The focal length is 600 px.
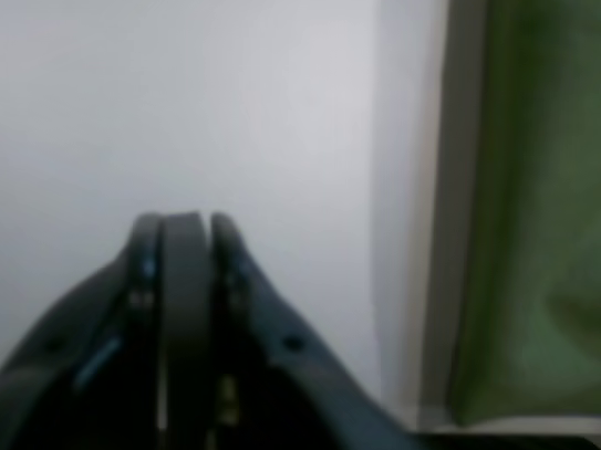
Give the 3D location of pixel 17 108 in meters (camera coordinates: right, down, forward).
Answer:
(-0.083, -0.035, 0.169)

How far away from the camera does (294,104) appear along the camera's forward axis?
7.26 inches

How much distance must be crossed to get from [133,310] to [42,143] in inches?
4.01

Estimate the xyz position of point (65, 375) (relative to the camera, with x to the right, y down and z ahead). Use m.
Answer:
(-0.030, 0.019, 0.072)

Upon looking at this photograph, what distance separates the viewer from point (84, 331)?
81 millimetres

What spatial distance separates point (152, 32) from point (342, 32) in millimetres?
56

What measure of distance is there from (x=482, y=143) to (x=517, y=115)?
0.041 feet

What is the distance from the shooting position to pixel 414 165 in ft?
0.620

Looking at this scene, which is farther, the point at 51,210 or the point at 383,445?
the point at 51,210

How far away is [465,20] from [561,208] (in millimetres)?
62

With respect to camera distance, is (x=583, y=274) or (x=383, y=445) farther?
(x=583, y=274)

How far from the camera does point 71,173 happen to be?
0.170 m

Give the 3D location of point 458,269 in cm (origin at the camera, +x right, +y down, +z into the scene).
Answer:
(4.5, 1.4, 18.8)

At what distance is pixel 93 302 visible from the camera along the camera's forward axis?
8.7 centimetres

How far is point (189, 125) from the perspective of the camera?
17.8cm

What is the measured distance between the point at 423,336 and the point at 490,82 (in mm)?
77

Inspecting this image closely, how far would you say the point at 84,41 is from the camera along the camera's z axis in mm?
175

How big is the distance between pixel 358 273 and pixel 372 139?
0.040m

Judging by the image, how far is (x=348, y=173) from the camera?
0.607ft

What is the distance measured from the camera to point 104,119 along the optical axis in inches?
6.82
